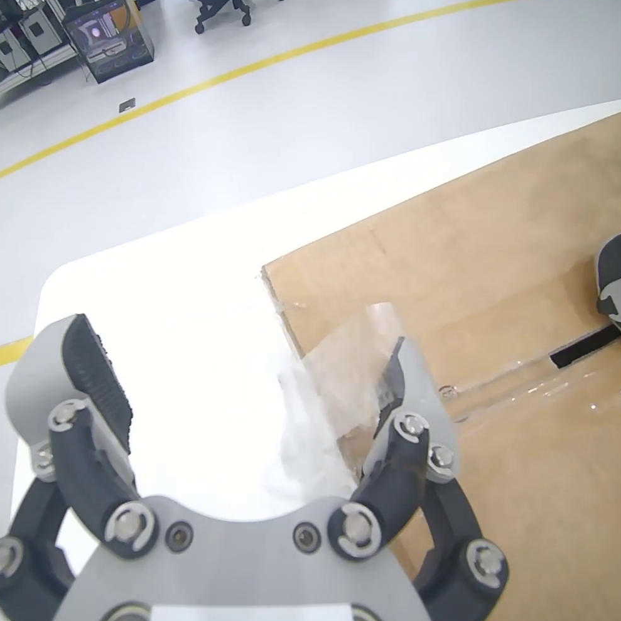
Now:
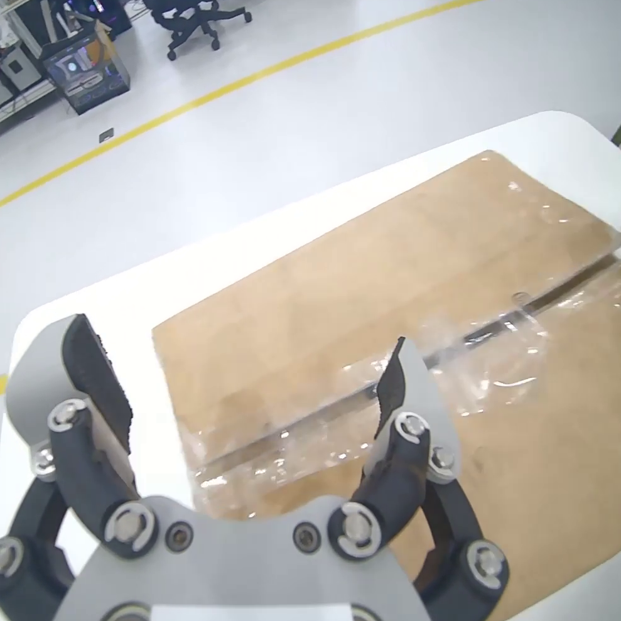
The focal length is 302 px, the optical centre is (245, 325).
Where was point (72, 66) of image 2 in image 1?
[96, 32]
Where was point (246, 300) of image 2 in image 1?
[383, 236]
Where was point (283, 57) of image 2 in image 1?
[317, 37]
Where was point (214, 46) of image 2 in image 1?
[245, 22]
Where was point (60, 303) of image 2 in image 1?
[95, 259]
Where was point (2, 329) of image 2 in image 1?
[11, 297]
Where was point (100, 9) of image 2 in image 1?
out of view
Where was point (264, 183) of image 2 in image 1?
[294, 163]
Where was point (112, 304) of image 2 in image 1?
[157, 262]
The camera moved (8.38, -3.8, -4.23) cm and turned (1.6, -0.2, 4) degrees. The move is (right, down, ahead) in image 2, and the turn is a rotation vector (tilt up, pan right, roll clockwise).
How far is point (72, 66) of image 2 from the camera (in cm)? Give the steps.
Same point in image 1: (96, 32)
Lens distortion: too large to triangulate
Depth ≈ 203.3 cm
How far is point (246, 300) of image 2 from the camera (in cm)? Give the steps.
Same point in image 1: (383, 236)
Lens distortion: small
With the camera's turn undone = (383, 236) rotated by (-1.6, 0.2, -4) degrees = (377, 236)
Disparity in x = 377 − 246 = 131 px
Pixels from centre = 377 − 245 = 132 px
Depth = (focal length × move right − pixels from centre × move ahead) / disparity = (302 × 8.38 − 132 × (-4.23)) / 131 = (2530.76 − (-558.36)) / 131 = 3089.12 / 131 = 23.6 cm
